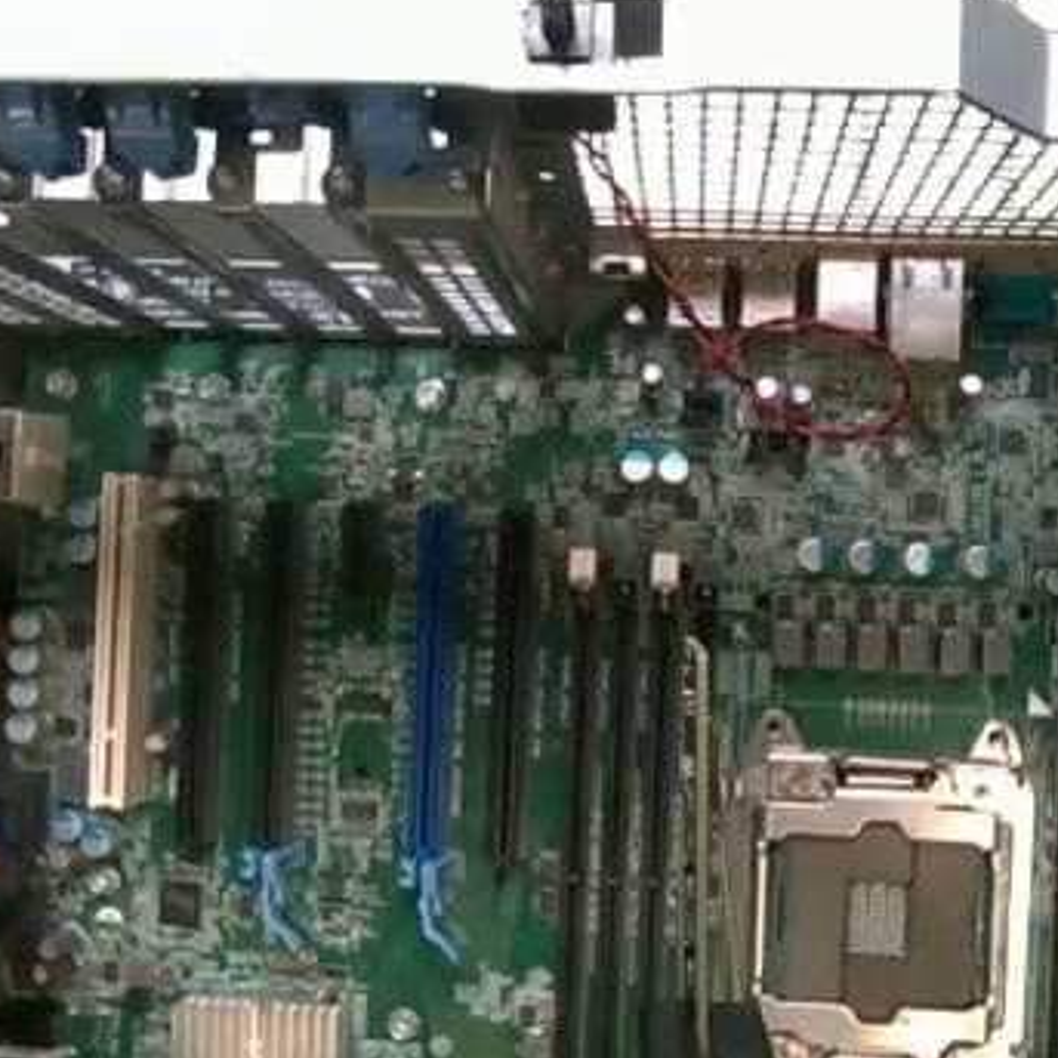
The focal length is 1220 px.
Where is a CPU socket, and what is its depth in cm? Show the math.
Position in the image: (892, 917)
Endpoints: (755, 914), (1029, 925)
Span in the image = √((1029 − 755)² + (925 − 914)²) = 274 px
Physical span ≈ 7.0 cm
Depth = focal length × physical span ÷ span in the image = 1220 × 7.0 ÷ 274 = 31.2 cm
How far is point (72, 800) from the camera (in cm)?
32.0
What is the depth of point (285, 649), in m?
0.315
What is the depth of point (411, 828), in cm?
31.2
